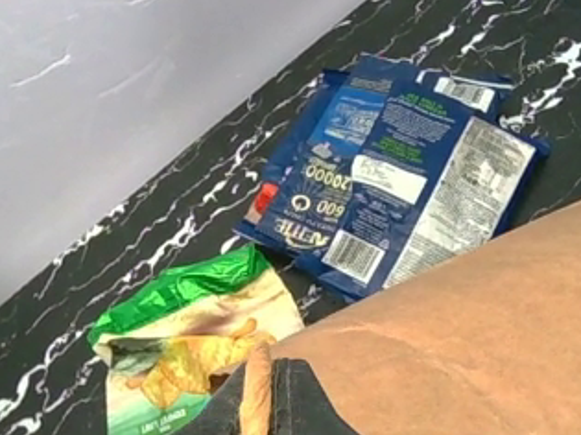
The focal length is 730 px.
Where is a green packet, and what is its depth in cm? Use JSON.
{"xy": [168, 343], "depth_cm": 54.6}
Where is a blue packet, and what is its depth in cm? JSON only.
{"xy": [439, 174], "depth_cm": 54.0}
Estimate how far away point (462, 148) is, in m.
0.55
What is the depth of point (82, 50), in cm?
66.8
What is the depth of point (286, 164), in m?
0.62
